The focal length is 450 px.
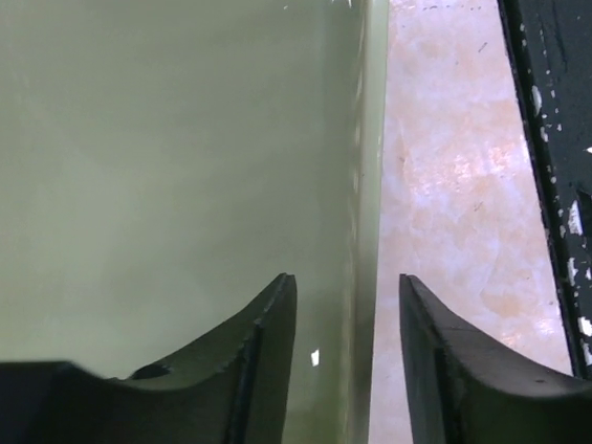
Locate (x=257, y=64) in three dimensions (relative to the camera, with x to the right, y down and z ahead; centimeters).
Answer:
(-1.9, -7.8, 22.9)

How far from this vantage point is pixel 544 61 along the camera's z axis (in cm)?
21.4

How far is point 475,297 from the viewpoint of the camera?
0.781 feet

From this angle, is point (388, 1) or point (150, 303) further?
point (150, 303)

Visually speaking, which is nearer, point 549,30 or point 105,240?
point 549,30

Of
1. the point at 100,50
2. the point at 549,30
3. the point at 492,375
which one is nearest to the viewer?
the point at 492,375

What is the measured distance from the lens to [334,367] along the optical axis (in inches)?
9.68

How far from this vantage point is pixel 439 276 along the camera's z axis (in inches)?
9.44

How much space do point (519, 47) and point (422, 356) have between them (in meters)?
0.188

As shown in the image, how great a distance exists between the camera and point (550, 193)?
0.223 m

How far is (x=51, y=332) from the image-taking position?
26.1cm

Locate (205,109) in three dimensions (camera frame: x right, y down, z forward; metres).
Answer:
(-0.045, -0.057, 0.235)

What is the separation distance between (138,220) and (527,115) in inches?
8.21

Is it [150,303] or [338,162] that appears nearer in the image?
[338,162]

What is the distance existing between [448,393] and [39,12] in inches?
10.34

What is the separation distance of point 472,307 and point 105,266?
0.653 feet

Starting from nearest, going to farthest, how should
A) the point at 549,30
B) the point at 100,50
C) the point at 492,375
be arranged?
the point at 492,375 → the point at 549,30 → the point at 100,50

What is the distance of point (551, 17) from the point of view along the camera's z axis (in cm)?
21.0

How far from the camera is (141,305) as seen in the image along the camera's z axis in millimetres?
253

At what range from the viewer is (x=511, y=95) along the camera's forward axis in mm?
220

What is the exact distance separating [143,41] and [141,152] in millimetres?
55

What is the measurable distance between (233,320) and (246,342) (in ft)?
0.044

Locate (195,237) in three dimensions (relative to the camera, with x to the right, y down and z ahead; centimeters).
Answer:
(-5.2, 0.8, 24.5)
